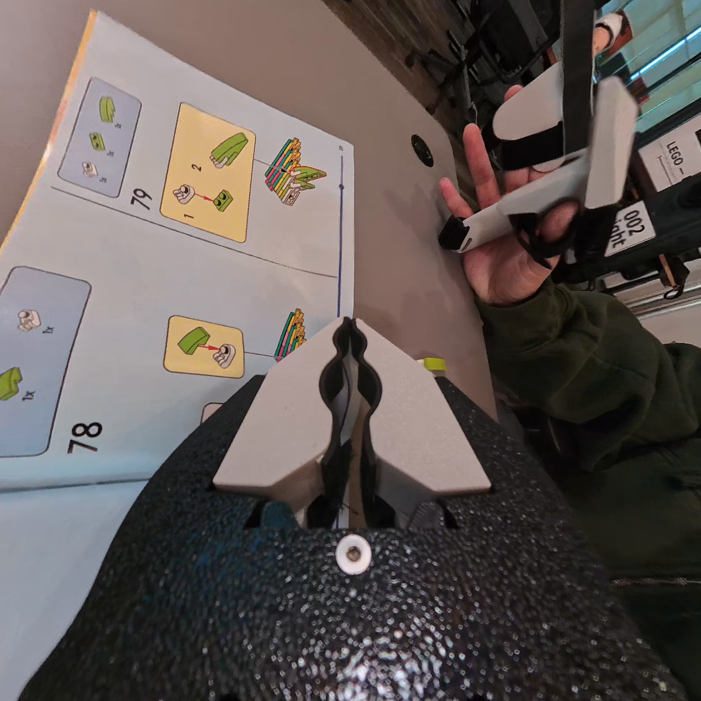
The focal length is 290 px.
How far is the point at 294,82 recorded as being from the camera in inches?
7.83

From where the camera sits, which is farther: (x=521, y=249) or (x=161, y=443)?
(x=521, y=249)

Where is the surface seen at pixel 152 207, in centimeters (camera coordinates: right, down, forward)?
(-8.1, -5.9, 12.1)

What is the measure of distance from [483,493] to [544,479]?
0.050 ft

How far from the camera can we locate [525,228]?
204 millimetres

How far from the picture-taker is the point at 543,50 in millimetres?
1905

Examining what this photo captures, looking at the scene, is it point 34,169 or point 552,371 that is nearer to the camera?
point 34,169

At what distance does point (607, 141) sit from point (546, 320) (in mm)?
160

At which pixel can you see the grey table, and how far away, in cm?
(383,114), 26.8 cm

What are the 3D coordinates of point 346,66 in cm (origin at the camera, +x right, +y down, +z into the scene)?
(-0.3, -23.9, 24.8)

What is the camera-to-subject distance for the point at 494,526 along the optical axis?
5.7cm

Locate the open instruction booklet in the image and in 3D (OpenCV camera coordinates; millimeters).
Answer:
[182,235], at (-71, -49, 124)

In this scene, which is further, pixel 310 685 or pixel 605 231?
pixel 605 231

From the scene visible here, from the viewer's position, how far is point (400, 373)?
97mm

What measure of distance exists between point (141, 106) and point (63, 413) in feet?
0.44

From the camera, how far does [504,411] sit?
0.42 metres

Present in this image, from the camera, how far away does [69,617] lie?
0.07 m

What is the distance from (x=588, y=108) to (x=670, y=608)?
435 millimetres

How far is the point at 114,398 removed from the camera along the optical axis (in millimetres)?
88
